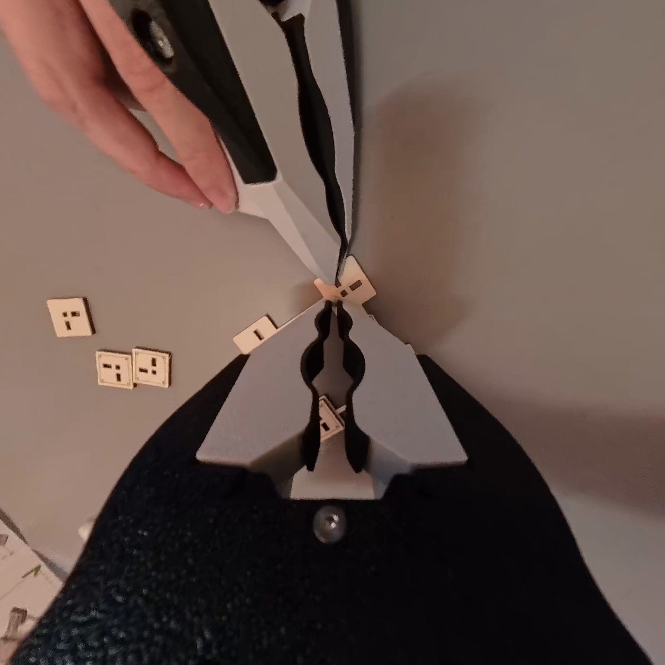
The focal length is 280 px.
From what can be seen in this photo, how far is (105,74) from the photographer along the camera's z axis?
89 millimetres

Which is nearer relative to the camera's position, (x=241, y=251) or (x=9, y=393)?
(x=241, y=251)

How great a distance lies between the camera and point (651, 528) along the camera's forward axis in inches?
7.02

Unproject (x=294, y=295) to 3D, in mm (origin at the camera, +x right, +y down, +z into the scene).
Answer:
(-22, -21, 159)

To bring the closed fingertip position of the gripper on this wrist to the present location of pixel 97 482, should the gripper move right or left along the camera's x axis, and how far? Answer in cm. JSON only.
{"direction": "left", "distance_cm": 16.7}

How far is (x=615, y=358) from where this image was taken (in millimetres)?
155

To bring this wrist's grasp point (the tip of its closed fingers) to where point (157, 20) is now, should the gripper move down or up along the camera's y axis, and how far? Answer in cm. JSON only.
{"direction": "up", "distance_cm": 5.0}

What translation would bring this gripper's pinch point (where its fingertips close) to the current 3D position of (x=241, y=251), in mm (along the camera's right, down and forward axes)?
(-51, -31, 2)

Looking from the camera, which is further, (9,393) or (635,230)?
(9,393)

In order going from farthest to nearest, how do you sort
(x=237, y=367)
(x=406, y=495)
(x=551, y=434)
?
(x=551, y=434) > (x=237, y=367) > (x=406, y=495)

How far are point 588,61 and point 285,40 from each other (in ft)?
0.465

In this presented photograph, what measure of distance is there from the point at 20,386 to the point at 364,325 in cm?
23.2

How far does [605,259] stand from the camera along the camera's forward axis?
0.144 metres

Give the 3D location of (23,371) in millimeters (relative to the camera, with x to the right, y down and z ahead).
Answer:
(-200, 25, 181)

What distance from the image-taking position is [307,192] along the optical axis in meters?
0.101

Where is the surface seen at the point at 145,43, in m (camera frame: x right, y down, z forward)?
(-0.042, -0.064, 0.062)

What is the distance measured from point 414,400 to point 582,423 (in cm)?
15.5

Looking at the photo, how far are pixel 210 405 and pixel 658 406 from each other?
237 millimetres

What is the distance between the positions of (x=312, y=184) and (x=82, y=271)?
0.152 meters

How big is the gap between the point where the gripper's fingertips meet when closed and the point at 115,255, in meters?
0.128

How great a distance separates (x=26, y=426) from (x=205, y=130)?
0.234m

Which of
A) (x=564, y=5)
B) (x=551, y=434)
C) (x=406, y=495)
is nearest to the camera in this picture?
(x=406, y=495)

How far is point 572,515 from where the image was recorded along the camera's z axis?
0.180 meters

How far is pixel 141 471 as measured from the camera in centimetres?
6.2

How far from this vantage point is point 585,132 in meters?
0.132

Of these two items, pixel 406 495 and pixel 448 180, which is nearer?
pixel 406 495

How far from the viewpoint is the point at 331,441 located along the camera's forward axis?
7.06 inches
